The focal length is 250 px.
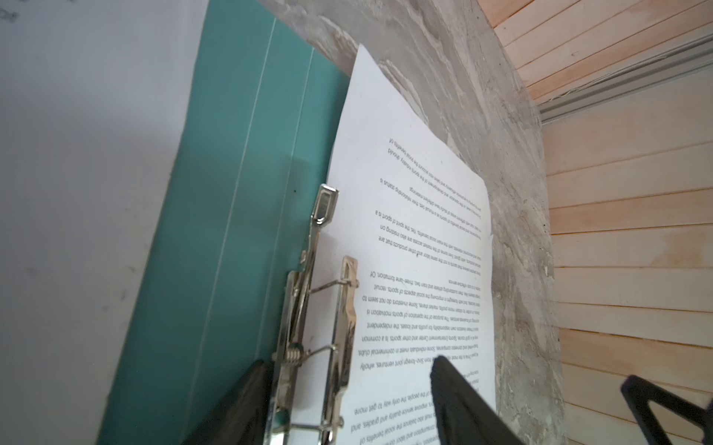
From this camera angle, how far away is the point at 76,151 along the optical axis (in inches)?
2.72

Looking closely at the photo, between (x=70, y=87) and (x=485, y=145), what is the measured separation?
1.078ft

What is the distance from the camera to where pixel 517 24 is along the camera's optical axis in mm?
386

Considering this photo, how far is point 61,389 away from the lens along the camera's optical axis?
64mm

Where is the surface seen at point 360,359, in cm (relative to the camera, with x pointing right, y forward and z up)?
(0.6, 12.7, -6.3)

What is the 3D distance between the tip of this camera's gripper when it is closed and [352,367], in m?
0.03

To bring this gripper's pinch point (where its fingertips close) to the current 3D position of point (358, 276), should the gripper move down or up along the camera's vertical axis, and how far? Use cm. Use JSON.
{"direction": "up", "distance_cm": 2.7}

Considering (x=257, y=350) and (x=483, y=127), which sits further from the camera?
(x=483, y=127)

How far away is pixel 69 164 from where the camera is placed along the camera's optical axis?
68mm

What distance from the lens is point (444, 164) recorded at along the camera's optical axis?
212 mm

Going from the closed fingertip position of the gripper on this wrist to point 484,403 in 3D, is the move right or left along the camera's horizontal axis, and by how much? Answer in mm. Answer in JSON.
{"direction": "right", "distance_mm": 38}

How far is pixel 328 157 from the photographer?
12.9 centimetres

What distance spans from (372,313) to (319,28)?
0.480 ft

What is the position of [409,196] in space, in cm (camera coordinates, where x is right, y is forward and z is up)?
(4.0, 17.0, 2.0)

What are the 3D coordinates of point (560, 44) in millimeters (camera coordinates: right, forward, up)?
(356, 420, 291)

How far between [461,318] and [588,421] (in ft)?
1.76

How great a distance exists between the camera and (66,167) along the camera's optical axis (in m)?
0.07

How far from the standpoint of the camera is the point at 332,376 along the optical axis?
0.316ft

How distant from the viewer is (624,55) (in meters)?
0.44

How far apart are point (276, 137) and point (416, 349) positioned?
5.63 inches

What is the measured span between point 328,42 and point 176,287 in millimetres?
134

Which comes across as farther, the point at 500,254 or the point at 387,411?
the point at 500,254

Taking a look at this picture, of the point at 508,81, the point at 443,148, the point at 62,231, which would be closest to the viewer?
the point at 62,231

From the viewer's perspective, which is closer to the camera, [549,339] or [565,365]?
[549,339]

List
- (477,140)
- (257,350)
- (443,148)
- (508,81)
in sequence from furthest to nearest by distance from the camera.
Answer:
(508,81)
(477,140)
(443,148)
(257,350)

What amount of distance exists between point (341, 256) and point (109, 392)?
89 millimetres

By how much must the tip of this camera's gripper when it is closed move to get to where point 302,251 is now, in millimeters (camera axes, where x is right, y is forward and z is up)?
(-21, 19, 41)
